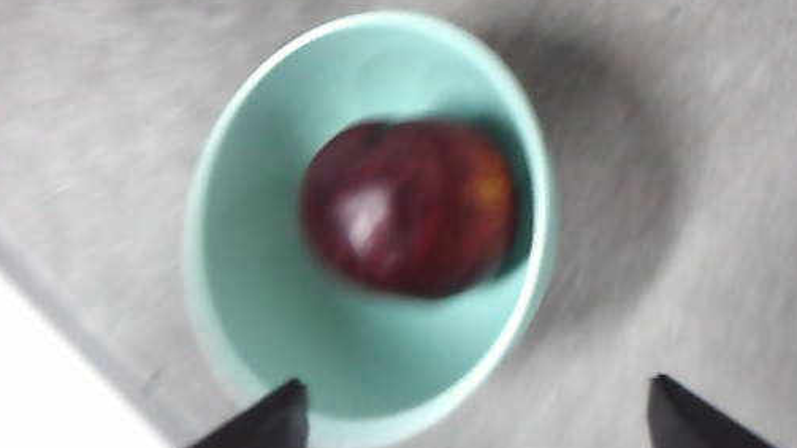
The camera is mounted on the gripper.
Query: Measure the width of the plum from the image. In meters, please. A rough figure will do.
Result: 0.06
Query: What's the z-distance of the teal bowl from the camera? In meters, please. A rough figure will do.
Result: 0.23
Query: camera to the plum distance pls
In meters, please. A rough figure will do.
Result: 0.19
